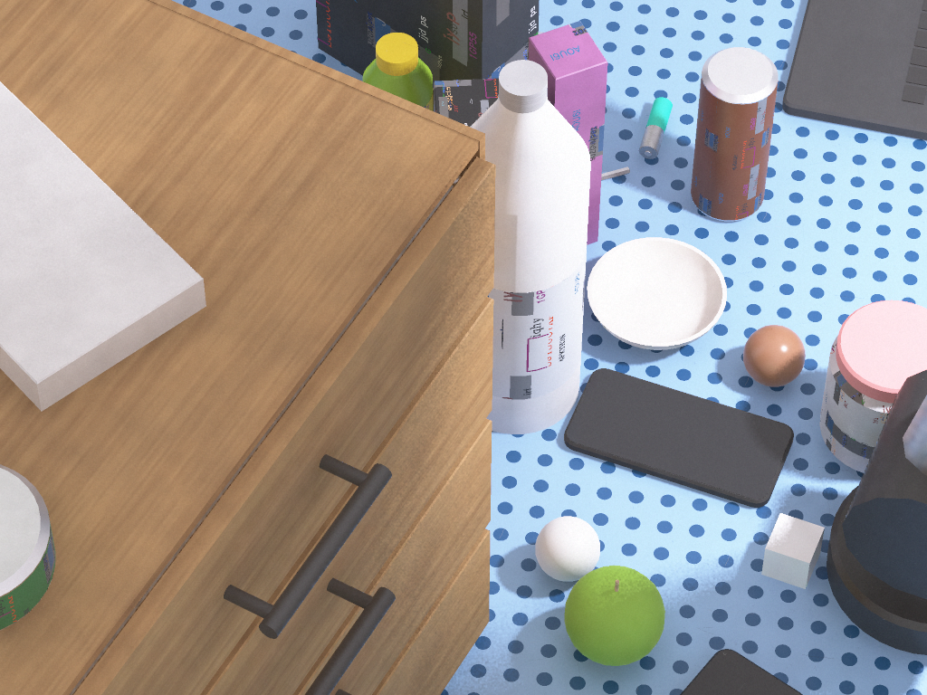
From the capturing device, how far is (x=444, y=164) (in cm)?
165.1

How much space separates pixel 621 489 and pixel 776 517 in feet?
0.346

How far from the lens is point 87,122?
1.668 metres

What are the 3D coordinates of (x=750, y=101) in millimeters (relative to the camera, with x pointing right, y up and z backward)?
(198, 169, -2135)

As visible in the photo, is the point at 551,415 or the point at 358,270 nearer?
the point at 358,270

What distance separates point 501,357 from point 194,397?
1.724ft

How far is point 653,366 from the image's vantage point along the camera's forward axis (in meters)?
2.159

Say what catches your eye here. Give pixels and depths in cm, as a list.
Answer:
- jar (870, 375): 203.2 cm
- bottle (535, 252): 196.9 cm

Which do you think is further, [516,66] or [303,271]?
[516,66]

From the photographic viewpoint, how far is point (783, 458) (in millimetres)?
2101

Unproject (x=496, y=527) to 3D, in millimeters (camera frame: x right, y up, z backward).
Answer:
(22, -120, -2076)

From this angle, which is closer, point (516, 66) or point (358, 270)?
point (358, 270)

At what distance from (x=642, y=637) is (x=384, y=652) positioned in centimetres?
20.8

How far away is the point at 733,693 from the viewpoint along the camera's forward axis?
1.987 m

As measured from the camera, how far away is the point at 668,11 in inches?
93.18

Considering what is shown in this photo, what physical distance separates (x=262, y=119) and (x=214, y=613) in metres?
0.282

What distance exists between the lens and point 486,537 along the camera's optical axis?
193.5 centimetres

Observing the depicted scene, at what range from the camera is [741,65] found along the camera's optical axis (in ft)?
7.055
